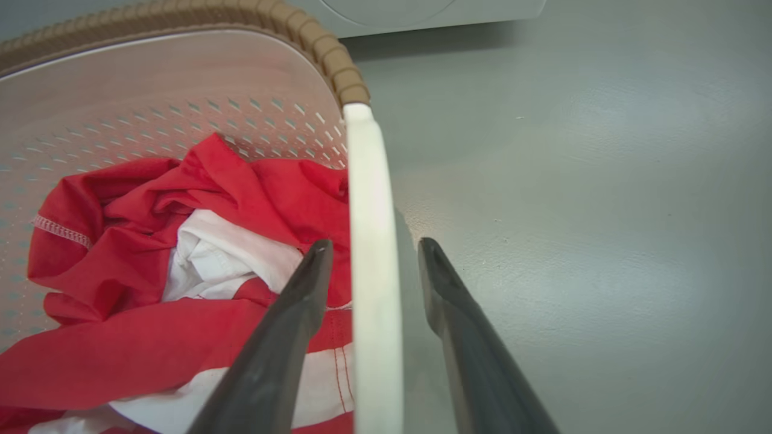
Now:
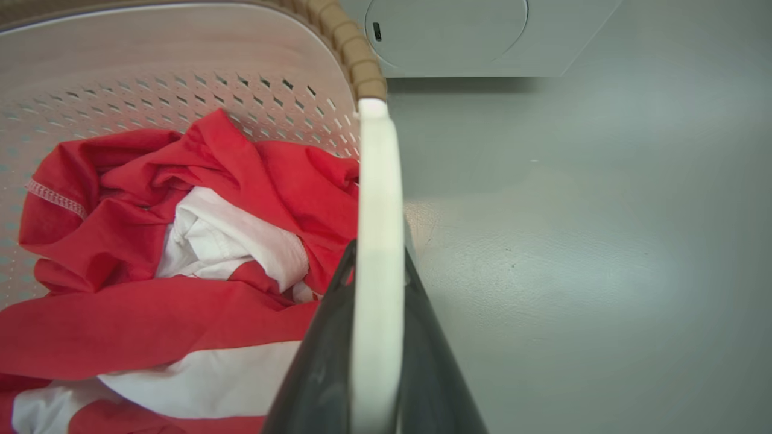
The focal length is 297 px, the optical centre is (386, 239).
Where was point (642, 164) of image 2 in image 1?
[613, 180]
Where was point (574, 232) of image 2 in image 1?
[555, 257]
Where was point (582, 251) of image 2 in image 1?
[567, 277]
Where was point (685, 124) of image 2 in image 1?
[648, 136]
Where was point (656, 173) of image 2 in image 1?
[629, 187]
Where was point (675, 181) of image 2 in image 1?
[649, 193]
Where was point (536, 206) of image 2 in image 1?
[511, 233]
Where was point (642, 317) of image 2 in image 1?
[646, 344]
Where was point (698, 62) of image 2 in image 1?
[649, 76]
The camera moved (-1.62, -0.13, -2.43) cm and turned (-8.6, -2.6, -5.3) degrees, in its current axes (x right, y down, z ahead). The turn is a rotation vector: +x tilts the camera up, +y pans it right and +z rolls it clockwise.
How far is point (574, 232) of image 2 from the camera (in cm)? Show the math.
Match in image 1: (555, 257)
Lens distortion: small
Without the rotation = (555, 257) rotated by (8.6, 2.6, 5.3) degrees = (573, 229)
Parallax in y = 229 - 232 = -3 px, too small to triangulate
Depth by eye ≈ 24.2 cm
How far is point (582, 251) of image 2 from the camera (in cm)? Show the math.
Match in image 1: (567, 277)
Lens distortion: small
Without the rotation = (567, 277) rotated by (8.6, 2.6, 5.3) degrees = (581, 250)
Parallax in x = 581 - 582 = -1 px, too small to triangulate
Depth by eye ≈ 23.9 cm
